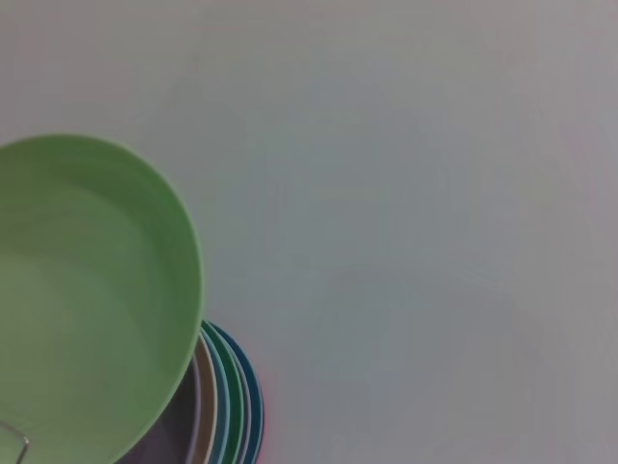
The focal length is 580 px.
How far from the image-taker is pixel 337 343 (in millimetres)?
546

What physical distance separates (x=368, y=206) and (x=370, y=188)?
19 mm

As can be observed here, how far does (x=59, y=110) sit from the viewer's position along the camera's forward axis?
67.4 cm

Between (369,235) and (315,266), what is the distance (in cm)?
6.1

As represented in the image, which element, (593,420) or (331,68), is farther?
(331,68)

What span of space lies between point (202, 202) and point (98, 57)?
9.19 inches

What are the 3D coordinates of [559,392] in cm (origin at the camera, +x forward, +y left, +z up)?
(50.4, -20.8, -13.6)

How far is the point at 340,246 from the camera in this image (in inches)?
22.59

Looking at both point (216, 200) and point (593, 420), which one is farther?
point (216, 200)

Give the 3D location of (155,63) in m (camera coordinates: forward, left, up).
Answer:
(0.675, 0.183, 0.195)

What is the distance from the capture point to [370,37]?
0.644 metres

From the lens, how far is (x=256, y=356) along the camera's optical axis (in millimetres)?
554

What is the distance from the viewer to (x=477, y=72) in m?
0.609

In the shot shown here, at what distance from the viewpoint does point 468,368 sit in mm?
521

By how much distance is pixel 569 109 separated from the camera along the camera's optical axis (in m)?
0.580

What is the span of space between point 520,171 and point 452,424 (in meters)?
0.246

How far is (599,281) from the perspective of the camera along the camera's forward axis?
526 millimetres

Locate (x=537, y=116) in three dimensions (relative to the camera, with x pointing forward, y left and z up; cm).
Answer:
(58.4, -22.0, 11.6)

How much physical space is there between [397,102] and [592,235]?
229 millimetres

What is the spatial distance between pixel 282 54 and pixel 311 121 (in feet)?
0.301
